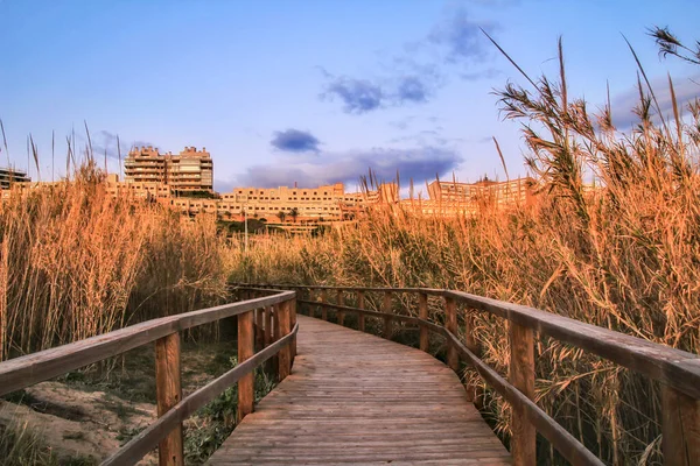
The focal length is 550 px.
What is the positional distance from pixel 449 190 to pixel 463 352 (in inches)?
200

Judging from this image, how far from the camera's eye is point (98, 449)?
196 inches

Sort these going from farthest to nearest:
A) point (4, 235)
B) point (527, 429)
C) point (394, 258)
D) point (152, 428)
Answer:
point (394, 258) > point (4, 235) > point (527, 429) > point (152, 428)

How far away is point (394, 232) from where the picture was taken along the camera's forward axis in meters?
10.5

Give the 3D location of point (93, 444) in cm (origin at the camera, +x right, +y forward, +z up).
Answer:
(-234, 505, -194)

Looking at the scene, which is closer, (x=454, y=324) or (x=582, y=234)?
(x=582, y=234)

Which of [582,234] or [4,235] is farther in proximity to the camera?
[4,235]

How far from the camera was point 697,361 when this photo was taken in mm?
1645

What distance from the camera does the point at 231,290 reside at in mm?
18484

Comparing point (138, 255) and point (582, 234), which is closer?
point (582, 234)

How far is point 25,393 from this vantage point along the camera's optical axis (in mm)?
5492

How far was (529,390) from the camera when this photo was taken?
10.6 feet

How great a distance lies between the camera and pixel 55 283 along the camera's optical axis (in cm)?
626

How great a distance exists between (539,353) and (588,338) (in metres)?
1.99

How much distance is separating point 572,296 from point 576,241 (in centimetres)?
48

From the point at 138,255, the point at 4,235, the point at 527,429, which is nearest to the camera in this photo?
the point at 527,429

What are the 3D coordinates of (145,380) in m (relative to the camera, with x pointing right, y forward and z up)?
(-2.79, 7.52, -2.01)

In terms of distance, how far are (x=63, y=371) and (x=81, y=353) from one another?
0.44ft

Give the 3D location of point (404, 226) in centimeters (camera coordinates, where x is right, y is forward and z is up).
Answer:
(102, 1038, 12)

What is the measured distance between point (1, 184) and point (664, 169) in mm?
7545

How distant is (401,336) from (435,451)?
22.4 feet

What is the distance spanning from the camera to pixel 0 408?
4820 millimetres

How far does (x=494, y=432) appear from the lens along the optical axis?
4340 millimetres
